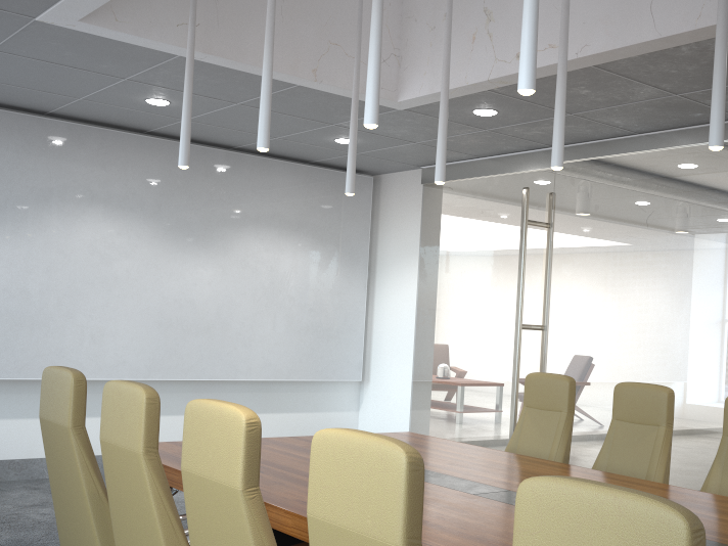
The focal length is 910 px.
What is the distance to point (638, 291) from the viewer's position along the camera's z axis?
7.95 m

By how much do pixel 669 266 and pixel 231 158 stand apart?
4728 millimetres

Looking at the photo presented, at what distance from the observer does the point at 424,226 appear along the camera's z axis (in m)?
10.4

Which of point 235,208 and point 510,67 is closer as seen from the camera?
point 510,67

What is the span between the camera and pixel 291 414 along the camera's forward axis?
10542 mm

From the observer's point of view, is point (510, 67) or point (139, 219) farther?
point (139, 219)

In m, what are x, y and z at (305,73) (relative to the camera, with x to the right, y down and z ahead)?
(-0.44, -1.49, 6.87)

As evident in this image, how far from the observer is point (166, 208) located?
30.9 ft

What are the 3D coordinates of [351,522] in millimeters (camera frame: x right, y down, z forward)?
(-34, 668, 2403)

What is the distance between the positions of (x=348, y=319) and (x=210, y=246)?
6.51ft

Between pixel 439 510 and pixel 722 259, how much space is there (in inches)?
174

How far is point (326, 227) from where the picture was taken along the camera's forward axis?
10.6 m

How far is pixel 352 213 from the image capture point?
10.8 meters

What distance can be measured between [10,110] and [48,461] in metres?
5.19

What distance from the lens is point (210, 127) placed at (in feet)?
29.4

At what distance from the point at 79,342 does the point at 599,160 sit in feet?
17.3

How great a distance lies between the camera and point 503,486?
15.1ft

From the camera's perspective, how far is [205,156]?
9.68 metres

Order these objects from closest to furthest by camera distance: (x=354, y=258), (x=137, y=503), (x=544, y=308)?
(x=137, y=503) → (x=544, y=308) → (x=354, y=258)

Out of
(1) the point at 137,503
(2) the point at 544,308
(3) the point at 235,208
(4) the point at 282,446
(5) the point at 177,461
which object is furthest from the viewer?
(3) the point at 235,208

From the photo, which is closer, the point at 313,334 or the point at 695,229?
the point at 695,229

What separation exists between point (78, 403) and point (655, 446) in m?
3.48

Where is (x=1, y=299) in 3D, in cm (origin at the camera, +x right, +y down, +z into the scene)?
(-332, 24, 844)
